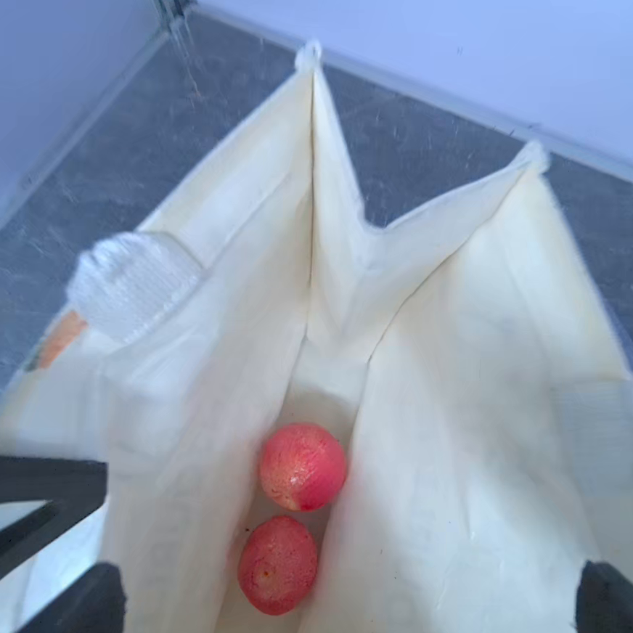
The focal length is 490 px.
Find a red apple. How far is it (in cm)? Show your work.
Position in the image: (305, 457)
Endpoints: (258, 467), (345, 467)
Size in pixels = 345 - 258 = 87 px
True size: about 5.9 cm
Distance from the camera = focal length * true size / size in pixels = 490 * 5.9 / 87 = 33.2 cm
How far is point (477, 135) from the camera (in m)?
0.536
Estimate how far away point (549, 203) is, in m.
0.174
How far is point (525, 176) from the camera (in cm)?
17.9
